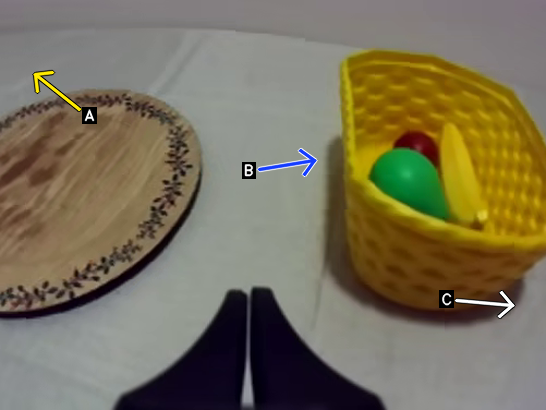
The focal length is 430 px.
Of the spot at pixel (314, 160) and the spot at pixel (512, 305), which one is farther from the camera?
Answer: spot at pixel (314, 160)
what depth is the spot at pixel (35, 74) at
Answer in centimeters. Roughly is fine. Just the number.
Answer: 53
